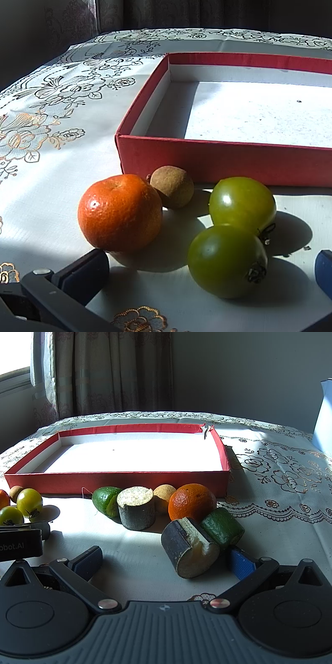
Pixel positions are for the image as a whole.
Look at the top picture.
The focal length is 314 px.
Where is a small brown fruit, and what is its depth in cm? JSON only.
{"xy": [173, 187], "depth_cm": 17.2}
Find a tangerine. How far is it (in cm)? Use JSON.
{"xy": [119, 217], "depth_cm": 13.9}
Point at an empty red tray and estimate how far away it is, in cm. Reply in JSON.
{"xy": [305, 164], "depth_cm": 18.2}
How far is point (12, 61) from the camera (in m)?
0.62
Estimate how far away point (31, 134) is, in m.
0.25
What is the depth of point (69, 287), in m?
0.10
